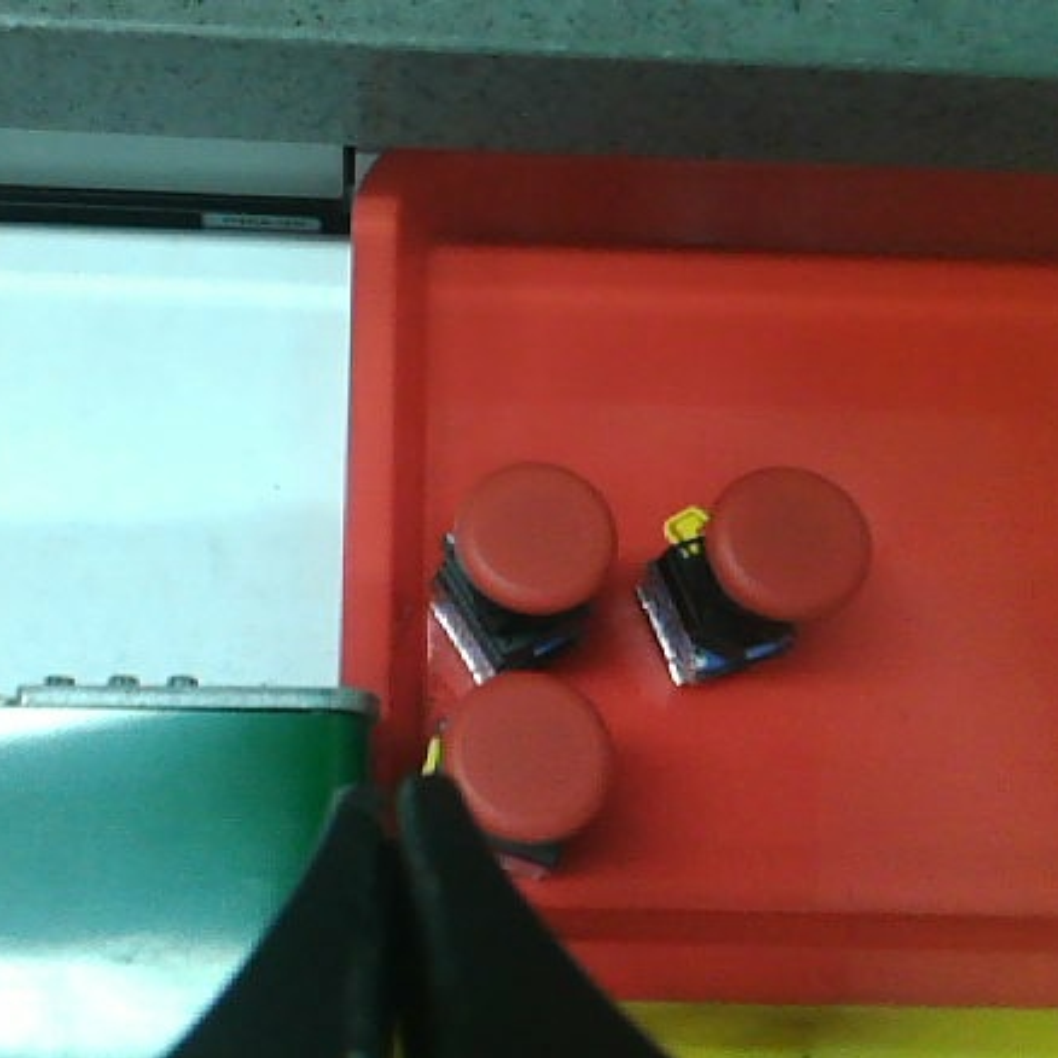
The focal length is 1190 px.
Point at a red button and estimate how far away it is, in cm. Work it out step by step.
Location: (532, 525)
Edge pixels: (455, 539), (614, 539)
Size in pixels = 614 − 455 = 159 px
Actual size ≈ 3.7 cm
Distance from the camera = focal length × actual size / size in pixels = 1190 × 3.7 / 159 = 27.7 cm
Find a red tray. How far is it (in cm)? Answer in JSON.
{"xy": [914, 810], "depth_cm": 32.6}
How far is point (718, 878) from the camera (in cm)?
31.7
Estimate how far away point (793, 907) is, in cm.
31.4
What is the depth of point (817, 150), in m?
0.334
